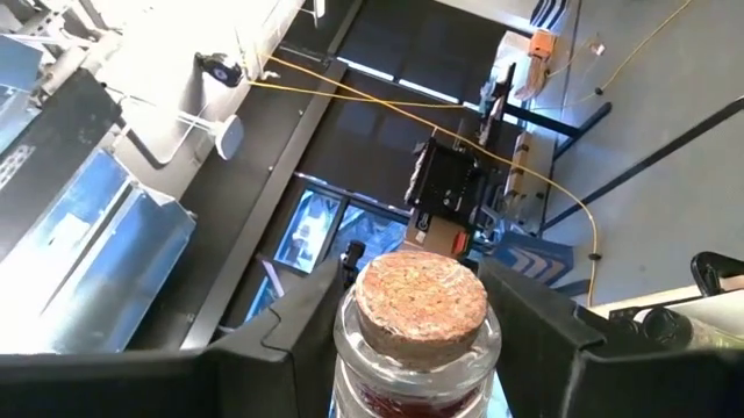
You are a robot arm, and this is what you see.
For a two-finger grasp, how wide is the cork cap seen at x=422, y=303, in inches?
1.2 in.

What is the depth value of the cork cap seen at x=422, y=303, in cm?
9.0 cm.

